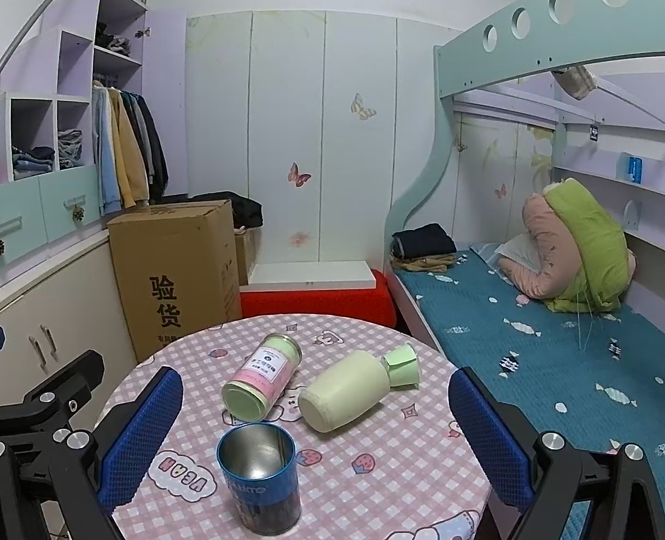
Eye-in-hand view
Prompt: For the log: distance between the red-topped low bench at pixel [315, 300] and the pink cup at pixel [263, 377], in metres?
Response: I get 1.220 m.

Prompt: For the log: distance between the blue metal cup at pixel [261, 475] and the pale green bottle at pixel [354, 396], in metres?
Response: I get 0.183 m.

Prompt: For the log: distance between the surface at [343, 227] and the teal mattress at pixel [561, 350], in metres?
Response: I get 1.350 m.

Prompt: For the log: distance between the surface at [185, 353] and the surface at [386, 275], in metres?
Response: I get 1.534 m.

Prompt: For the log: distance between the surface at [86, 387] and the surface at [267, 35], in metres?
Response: I get 1.979 m.

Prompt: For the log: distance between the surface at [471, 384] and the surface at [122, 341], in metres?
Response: I get 1.504 m.

